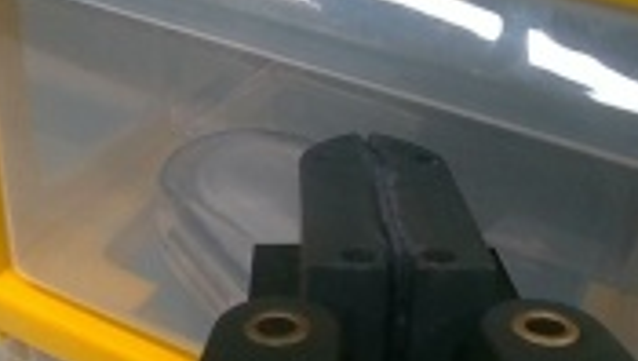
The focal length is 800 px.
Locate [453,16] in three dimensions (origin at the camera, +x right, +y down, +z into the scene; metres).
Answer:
(0.015, -0.018, 0.088)

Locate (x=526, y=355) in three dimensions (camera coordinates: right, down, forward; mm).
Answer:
(19, 16, 71)

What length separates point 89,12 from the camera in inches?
3.97

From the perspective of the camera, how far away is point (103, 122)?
11.5 centimetres

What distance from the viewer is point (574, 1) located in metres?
0.08

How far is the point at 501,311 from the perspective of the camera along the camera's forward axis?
0.08 m

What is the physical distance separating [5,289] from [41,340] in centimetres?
1.2

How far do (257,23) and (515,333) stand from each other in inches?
1.89

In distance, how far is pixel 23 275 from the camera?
0.504ft

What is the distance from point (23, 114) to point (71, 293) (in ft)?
0.12

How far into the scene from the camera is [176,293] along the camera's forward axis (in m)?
0.13

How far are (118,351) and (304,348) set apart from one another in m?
0.08

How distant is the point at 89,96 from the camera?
0.370 feet

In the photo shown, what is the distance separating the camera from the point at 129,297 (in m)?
0.14

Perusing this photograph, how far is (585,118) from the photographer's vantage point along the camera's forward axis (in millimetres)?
85

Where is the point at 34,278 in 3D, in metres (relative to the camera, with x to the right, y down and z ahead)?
(-0.055, 0.019, 0.152)
